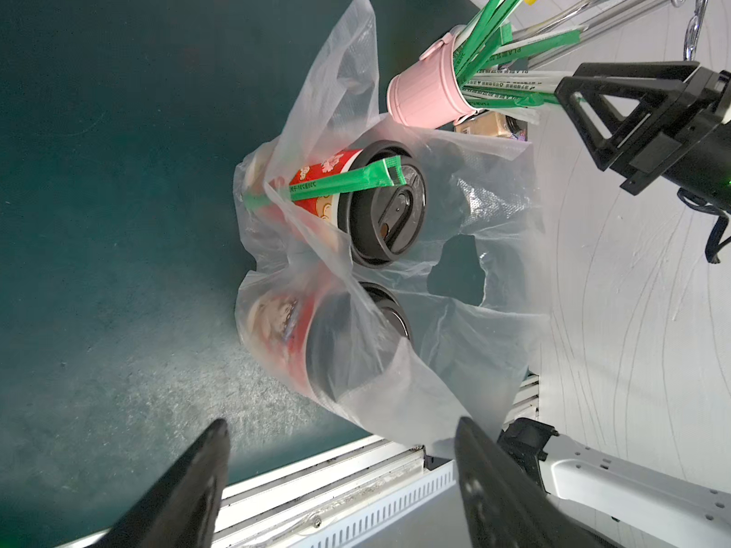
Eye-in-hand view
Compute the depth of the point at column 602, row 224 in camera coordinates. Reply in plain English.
It's roughly 66.1 cm from the lens.

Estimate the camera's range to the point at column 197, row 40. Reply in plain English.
28.8 cm or so.

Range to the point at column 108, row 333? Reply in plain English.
24.9 cm or so.

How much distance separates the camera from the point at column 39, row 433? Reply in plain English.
About 22.3 cm from the camera.

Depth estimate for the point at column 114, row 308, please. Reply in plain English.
25.1 cm or so.

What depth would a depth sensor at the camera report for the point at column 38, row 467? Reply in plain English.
It's roughly 22.3 cm from the lens.

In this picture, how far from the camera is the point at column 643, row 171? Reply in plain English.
Estimated at 25.2 cm.

